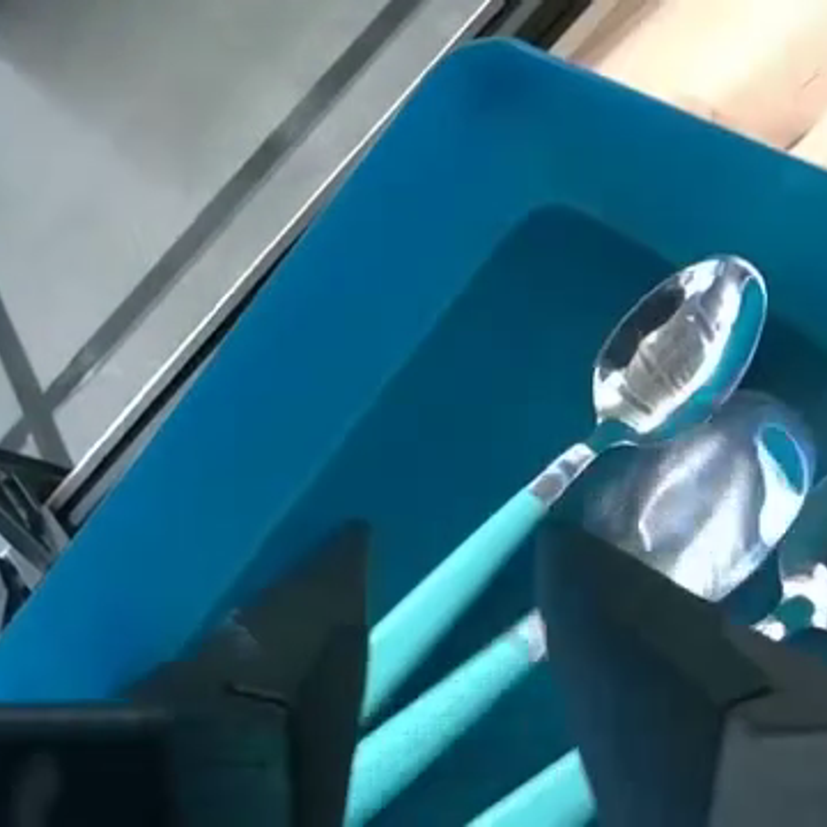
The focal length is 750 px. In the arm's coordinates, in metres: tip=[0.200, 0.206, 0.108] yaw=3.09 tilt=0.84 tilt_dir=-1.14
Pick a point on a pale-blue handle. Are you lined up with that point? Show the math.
Pale-blue handle: at (423, 616)
Where the gripper would land if it went straight down: (622, 626)
Gap right in the picture ≈ -0.054 m
Gap up in the picture ≈ 0.004 m
Picture right, in the arm's axes = (cos(yaw), sin(yaw)) = (cos(3.09), sin(3.09)) = (-0.999, 0.052)
Picture up, in the arm's axes = (-sin(yaw), cos(yaw)) = (-0.052, -0.999)
Move = gap right × picture right + gap up × picture up = -0.054 × (-0.999, 0.052) + 0.004 × (-0.052, -0.999) = (0.054, -0.007) m
Target = tip + move = (0.200, 0.206) + (0.054, -0.007) = (0.254, 0.199) m
Distance to move = √(0.054² + (-0.007)²) = 0.054 m
Lined up (within 0.02 m)? 0.054 ≥ 0.02, so no
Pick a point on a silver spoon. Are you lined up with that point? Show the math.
Silver spoon: at (681, 345)
Where the gripper would land if it went straight down: (622, 626)
Gap right in the picture ≈ 0.028 m
Gap up in the picture ≈ 0.071 m
Picture right, in the arm's axes = (cos(yaw), sin(yaw)) = (cos(3.09), sin(3.09)) = (-0.999, 0.052)
Picture up, in the arm's axes = (-sin(yaw), cos(yaw)) = (-0.052, -0.999)
Move = gap right × picture right + gap up × picture up = 0.028 × (-0.999, 0.052) + 0.071 × (-0.052, -0.999) = (-0.032, -0.069) m
Target = tip + move = (0.200, 0.206) + (-0.032, -0.069) = (0.168, 0.137) m
Distance to move = √((-0.032)² + (-0.069)²) = 0.076 m
Lined up (within 0.02 m)? 0.076 ≥ 0.02, so no
